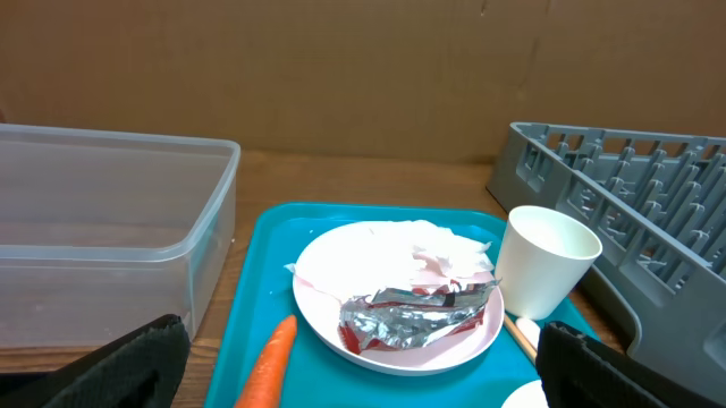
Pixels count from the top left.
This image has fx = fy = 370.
Q: I'd like to know the width of the crinkled red-and-silver foil wrapper. No need to be exact. Don't use digits.
A: Four centimetres.
Q: Let me know the length of the crinkled red-and-silver foil wrapper. No need to be exact. Don't use digits.
A: Eleven centimetres.
Q: Distance of the crinkled red-and-silver foil wrapper from the lens? No need to be exact. Don't use digits.
A: Twenty-seven centimetres.
Q: Depth reading at the white plate near (435, 358)? No need to be exact. Don't use digits.
A: Twenty-eight centimetres.
